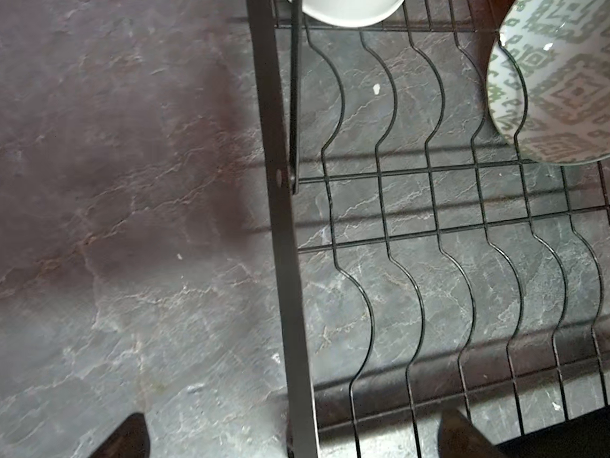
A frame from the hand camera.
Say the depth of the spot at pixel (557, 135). approx. 254 mm
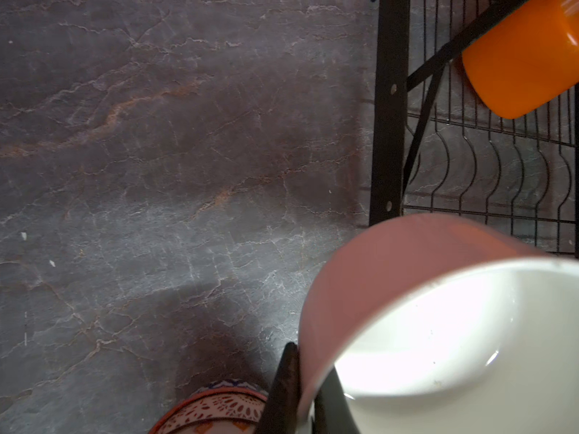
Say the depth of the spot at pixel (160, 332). approx. 225 mm
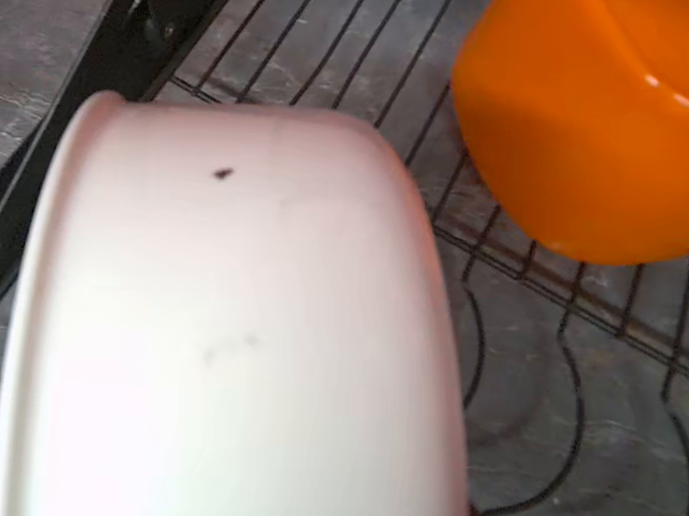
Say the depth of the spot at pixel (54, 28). approx. 277 mm
